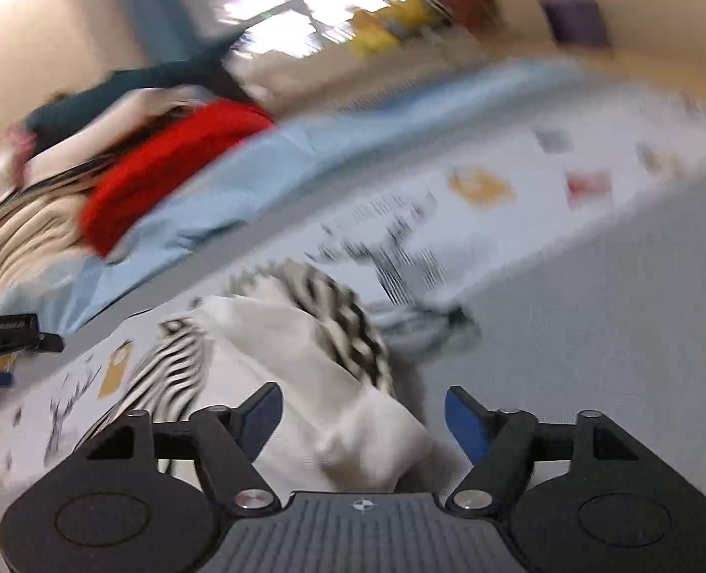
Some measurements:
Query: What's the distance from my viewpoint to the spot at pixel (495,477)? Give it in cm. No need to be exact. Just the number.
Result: 6
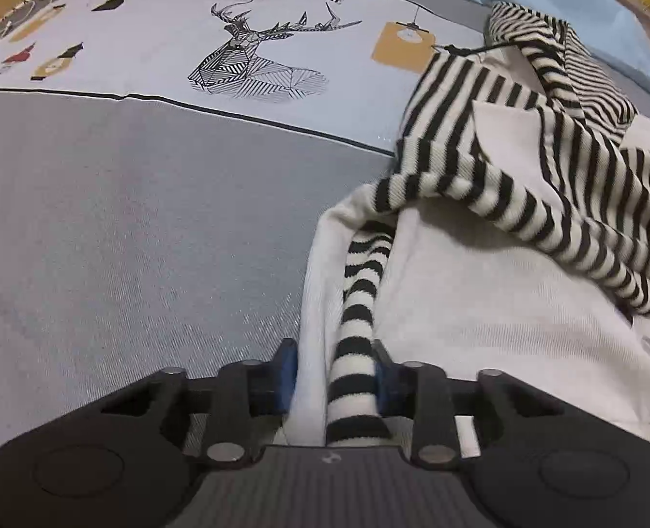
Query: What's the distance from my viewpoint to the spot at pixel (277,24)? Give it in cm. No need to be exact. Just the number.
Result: 34
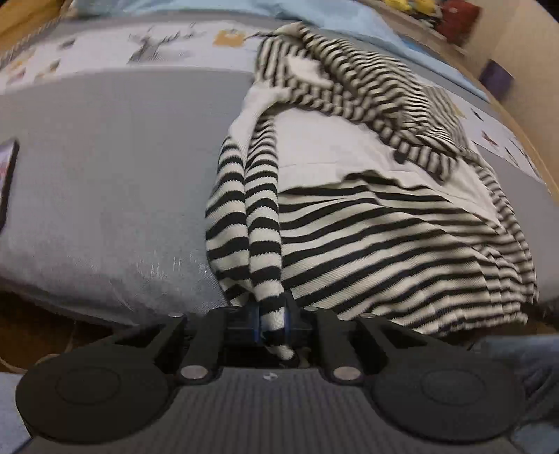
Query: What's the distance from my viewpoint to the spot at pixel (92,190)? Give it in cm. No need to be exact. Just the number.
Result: 20
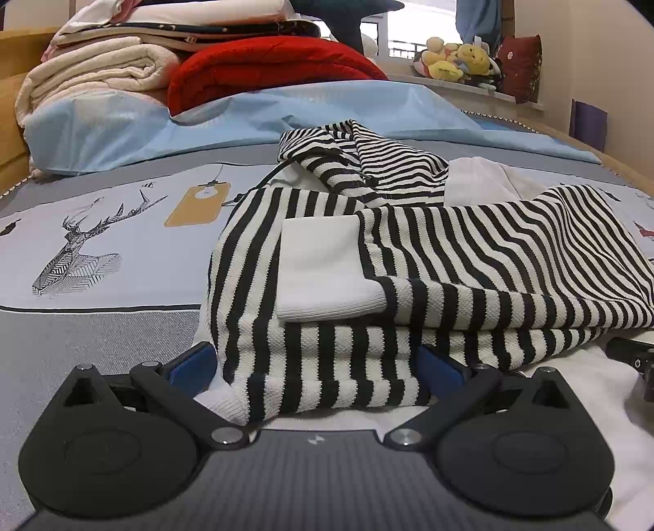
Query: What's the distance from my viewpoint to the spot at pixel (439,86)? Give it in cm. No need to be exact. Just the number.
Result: 109
